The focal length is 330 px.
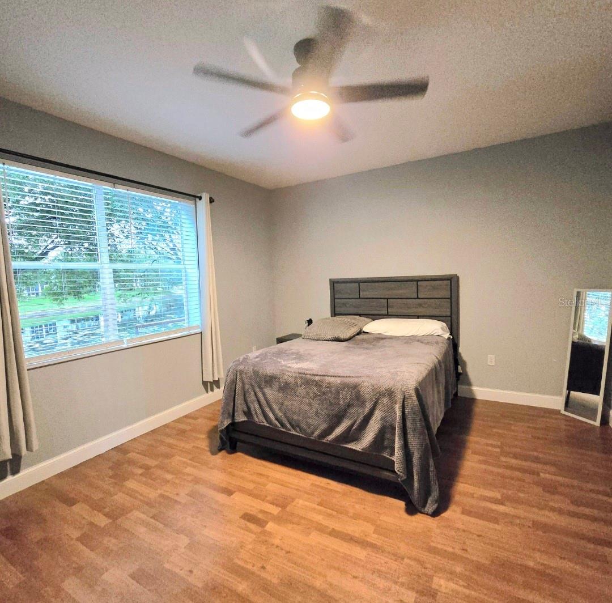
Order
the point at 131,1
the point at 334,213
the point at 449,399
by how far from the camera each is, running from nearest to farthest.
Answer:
the point at 131,1
the point at 449,399
the point at 334,213

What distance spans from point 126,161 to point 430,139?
104 inches

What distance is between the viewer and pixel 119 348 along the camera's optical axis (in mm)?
2764

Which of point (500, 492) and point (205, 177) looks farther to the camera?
point (205, 177)

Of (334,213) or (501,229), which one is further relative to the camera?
(334,213)

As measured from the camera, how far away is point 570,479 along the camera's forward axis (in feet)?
6.74

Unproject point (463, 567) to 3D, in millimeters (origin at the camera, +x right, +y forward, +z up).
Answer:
(697, 1477, -1177)

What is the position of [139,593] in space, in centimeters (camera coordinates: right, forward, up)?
(-70, 141, -124)

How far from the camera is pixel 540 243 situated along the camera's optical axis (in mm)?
3078

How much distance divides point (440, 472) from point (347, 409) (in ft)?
2.64

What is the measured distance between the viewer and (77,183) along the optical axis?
251 centimetres

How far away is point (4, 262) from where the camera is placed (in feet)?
6.60

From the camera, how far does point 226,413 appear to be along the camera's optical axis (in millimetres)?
2488

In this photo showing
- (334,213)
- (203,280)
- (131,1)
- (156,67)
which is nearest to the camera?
(131,1)

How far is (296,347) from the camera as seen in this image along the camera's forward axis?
2.95 meters

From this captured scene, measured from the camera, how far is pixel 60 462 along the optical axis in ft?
7.75

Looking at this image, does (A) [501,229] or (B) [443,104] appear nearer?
(B) [443,104]

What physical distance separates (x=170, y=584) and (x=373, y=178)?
379 cm

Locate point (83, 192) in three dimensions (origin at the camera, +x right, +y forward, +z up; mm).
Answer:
(-1697, 2541, 832)

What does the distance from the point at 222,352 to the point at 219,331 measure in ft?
1.09

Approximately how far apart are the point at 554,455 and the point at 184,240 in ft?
11.8

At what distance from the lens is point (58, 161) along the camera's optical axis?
2389mm

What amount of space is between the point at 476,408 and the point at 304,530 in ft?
7.29
